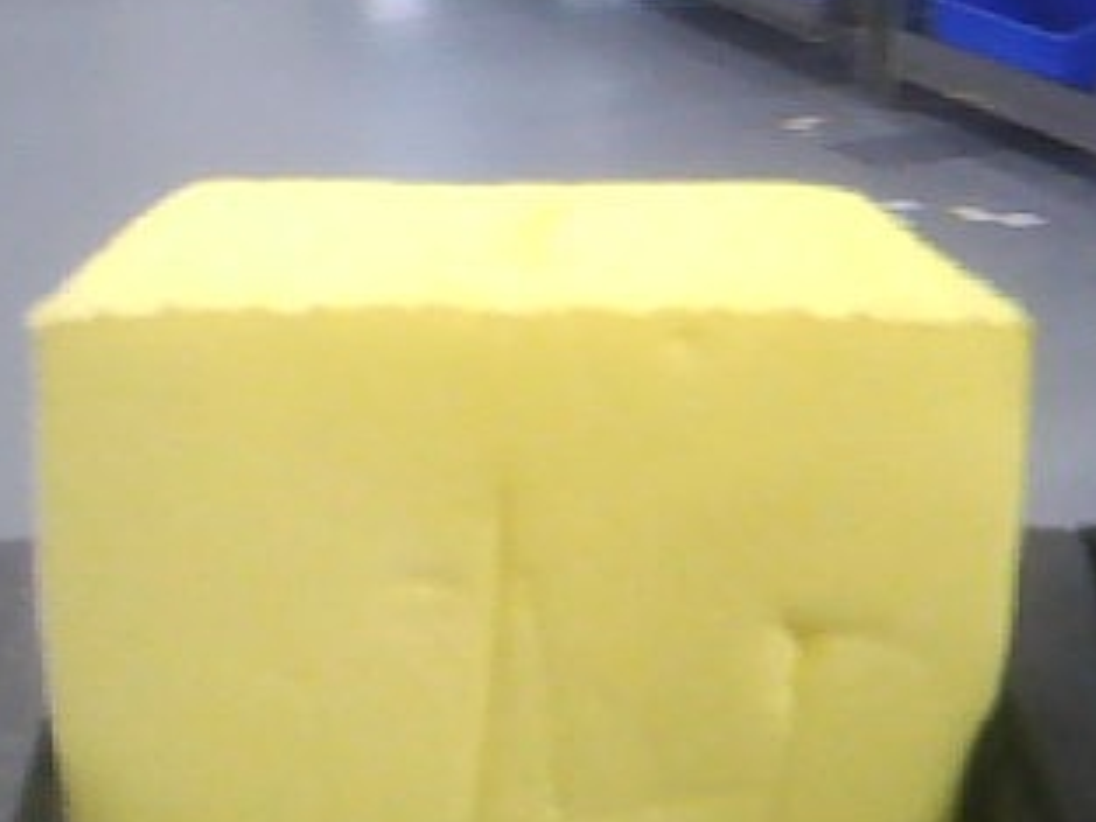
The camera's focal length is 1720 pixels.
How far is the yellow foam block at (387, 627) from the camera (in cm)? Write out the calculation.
True size: about 4.9 cm
Edge pixels: (43, 627), (1010, 627)
Size in pixels = 1010 - 43 = 967 px
Distance from the camera = focal length * true size / size in pixels = 1720 * 4.9 / 967 = 8.7 cm
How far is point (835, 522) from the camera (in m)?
0.087
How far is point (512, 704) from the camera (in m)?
0.086
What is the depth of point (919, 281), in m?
0.091
